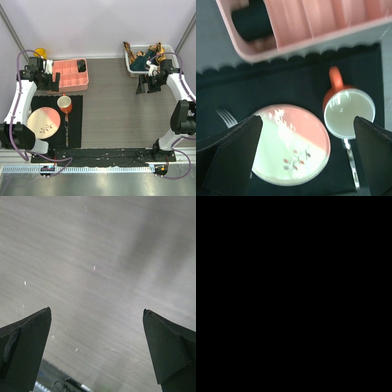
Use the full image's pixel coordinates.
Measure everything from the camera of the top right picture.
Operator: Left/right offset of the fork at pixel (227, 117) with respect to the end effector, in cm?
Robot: Seen from the wrist camera, the fork at pixel (227, 117) is offset from the fingertips by 18.8 cm to the left.
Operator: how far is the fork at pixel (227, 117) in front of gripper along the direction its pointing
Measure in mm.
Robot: Measured along the approach axis, the fingertips are short of the fork at pixel (227, 117) by 121 mm.
